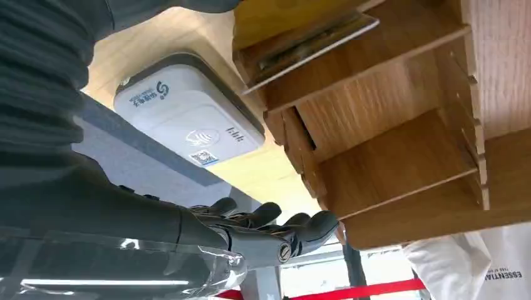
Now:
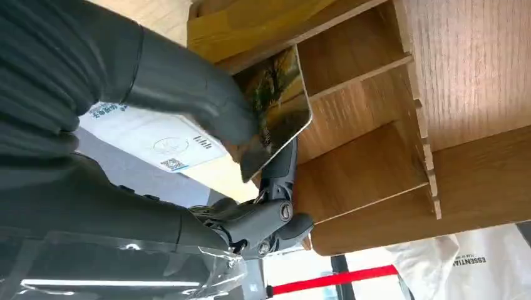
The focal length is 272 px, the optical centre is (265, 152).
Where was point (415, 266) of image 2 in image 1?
[442, 279]
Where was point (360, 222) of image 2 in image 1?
[399, 215]
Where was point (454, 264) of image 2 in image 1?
[487, 278]
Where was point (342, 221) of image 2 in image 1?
[379, 214]
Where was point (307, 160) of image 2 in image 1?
[342, 150]
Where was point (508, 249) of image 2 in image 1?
out of view
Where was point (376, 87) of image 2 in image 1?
[418, 72]
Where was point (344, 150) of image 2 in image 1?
[382, 139]
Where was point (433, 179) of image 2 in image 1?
[483, 165]
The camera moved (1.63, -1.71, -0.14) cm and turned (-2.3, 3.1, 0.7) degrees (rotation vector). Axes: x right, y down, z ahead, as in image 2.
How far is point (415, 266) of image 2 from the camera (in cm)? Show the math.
Same point in image 1: (442, 279)
Lens distortion: small
Corrected for the turn = (442, 279) rotated by (2.3, -3.1, -0.7) degrees = (420, 260)
Shift in y = 260 - 266 = -6 px, too small to triangulate
Depth ≈ 77.7 cm
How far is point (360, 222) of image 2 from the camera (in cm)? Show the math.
Same point in image 1: (399, 215)
Lens distortion: small
Corrected for the turn = (399, 215) rotated by (2.3, -3.1, -0.7) degrees = (381, 201)
Shift in x = 381 - 360 = 21 px
Pixels from centre = 381 - 265 = 116 px
Depth = (focal length * move right - pixels from centre * move ahead) / shift = (272 * 1.63 - 116 * (-0.14)) / 21 = (443.36 - (-16.24)) / 21 = 459.6 / 21 = 21.9 cm
